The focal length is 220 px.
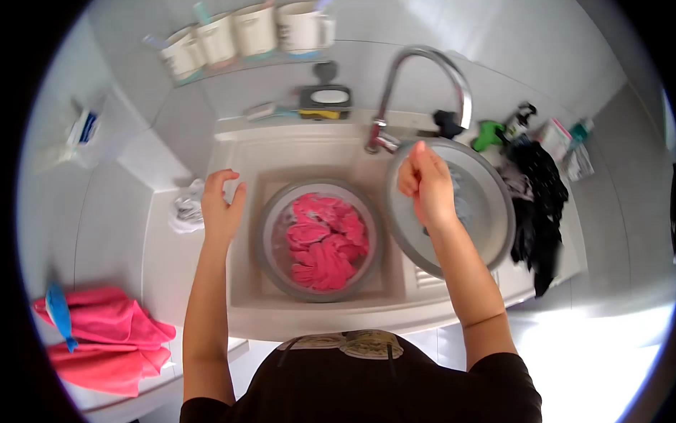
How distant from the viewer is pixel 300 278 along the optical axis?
0.645 metres

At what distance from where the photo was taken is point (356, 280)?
61.4 centimetres

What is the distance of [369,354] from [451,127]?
677mm

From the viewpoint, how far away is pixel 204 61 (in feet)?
0.968

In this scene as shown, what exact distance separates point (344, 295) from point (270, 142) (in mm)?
509

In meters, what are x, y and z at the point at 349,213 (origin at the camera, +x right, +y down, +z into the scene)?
(0.035, 0.007, 0.699)

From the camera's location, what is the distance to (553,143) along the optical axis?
1.852ft

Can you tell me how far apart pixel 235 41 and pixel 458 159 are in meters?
0.756

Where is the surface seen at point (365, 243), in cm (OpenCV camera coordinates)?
(8.4, 10.0, 67.9)

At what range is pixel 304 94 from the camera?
1.612 ft

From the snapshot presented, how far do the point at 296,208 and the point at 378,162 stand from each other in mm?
297

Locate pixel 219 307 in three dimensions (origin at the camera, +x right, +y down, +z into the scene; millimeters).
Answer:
(-198, 156, 302)

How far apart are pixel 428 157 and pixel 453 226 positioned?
0.097 metres

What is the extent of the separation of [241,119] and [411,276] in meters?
0.658

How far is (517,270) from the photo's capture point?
1.658 feet

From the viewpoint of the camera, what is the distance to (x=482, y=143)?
646 millimetres

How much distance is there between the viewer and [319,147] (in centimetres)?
65.5

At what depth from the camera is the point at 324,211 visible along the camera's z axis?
70.6 centimetres
